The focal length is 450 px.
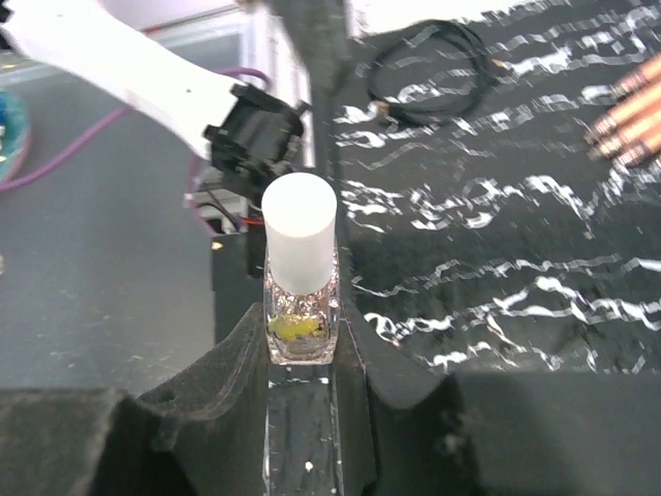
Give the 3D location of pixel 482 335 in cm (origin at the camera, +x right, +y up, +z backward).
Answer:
(14.1, -8.1, -42.2)

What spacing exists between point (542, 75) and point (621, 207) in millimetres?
173

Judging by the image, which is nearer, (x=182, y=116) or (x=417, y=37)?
(x=182, y=116)

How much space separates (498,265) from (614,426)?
43.3 cm

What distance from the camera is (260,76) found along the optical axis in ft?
1.900

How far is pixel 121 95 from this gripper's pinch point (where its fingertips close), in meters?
0.340

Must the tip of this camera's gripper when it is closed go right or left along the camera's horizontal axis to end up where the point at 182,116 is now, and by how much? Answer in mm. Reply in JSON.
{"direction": "left", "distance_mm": 114}

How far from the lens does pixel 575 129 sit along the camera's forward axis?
48.0cm

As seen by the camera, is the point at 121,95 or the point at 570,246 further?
the point at 570,246

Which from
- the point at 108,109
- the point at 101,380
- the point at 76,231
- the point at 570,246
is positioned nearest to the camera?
the point at 570,246

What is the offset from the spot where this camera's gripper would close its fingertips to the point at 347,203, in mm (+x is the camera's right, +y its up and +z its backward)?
(33, 69, -348)

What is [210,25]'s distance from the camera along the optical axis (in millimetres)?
641

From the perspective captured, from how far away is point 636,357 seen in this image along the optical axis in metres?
0.394

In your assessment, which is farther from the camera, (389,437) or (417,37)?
(417,37)

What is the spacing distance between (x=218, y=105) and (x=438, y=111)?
9.97 inches

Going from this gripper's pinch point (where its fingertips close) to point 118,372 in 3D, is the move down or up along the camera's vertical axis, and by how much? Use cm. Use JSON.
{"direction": "down", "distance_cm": 11.6}

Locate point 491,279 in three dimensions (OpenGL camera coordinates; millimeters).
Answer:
(155, -31, -439)

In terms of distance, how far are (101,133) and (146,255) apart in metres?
0.210

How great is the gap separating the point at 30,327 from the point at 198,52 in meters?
0.424

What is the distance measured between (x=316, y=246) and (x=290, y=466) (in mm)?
68

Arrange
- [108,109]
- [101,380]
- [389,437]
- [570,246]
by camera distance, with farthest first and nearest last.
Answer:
[108,109] → [101,380] → [570,246] → [389,437]

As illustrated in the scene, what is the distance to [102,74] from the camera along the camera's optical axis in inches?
14.72

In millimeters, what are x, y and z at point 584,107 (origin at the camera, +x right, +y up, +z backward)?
(270, 149, -487)

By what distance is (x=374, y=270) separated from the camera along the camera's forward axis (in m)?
0.463

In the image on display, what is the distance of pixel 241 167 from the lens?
391mm

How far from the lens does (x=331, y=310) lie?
0.398ft

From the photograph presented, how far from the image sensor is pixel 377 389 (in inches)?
2.97
